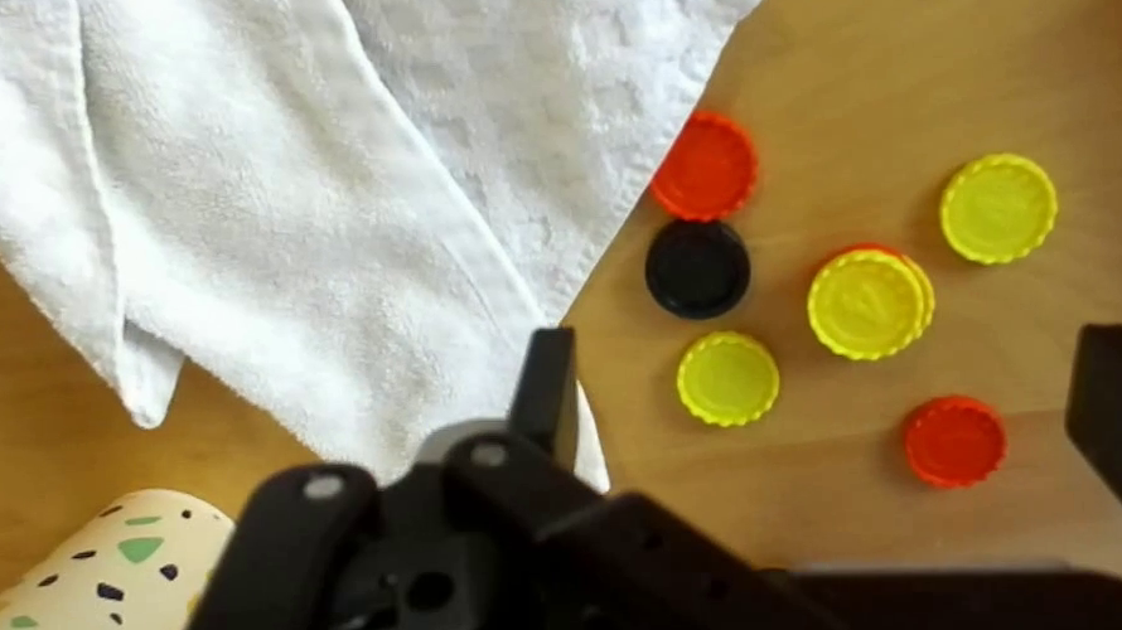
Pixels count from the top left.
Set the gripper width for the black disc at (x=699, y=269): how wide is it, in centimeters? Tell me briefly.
A grasp on the black disc at (x=699, y=269) requires a jaw opening of about 3.1 cm.

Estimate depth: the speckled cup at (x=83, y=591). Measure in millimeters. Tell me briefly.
From the viewpoint of this photo, the speckled cup at (x=83, y=591) is 290 mm away.

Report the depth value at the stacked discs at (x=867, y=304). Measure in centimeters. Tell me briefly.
The distance from the camera to the stacked discs at (x=867, y=304) is 26.3 cm.

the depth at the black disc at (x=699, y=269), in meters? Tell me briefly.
Measured from the camera, the black disc at (x=699, y=269) is 0.275 m away.

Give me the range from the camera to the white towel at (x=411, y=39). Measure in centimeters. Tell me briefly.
In camera coordinates, the white towel at (x=411, y=39) has a depth of 24.6 cm.

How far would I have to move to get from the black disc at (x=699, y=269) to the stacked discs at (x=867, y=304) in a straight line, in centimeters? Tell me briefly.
Between the black disc at (x=699, y=269) and the stacked discs at (x=867, y=304), the distance is 5.0 cm.

